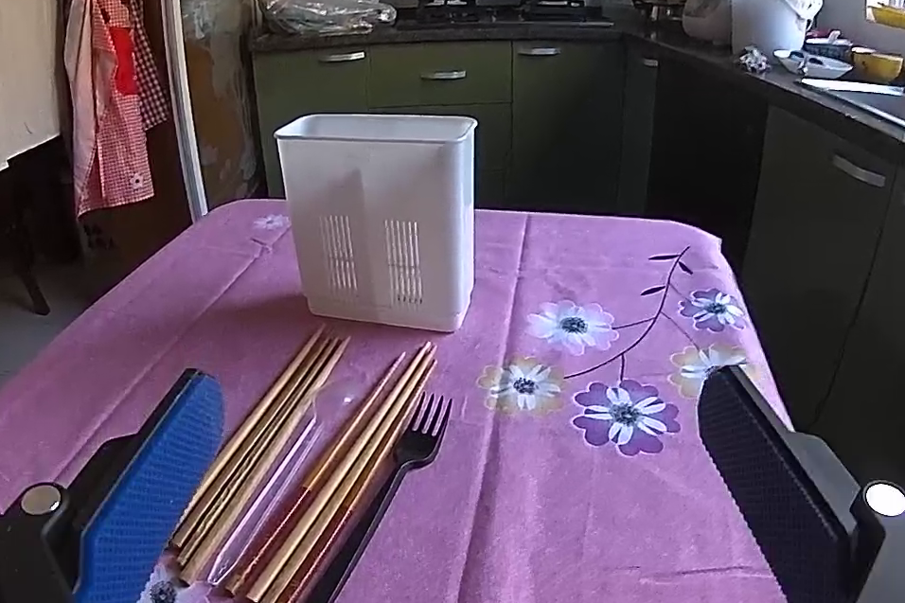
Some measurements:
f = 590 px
> narrower than 100 millimetres, the holder? Answer yes or no.
No.
> distance camera the holder
Give it in millimeters. Reply in plain English.
About 420 millimetres from the camera.
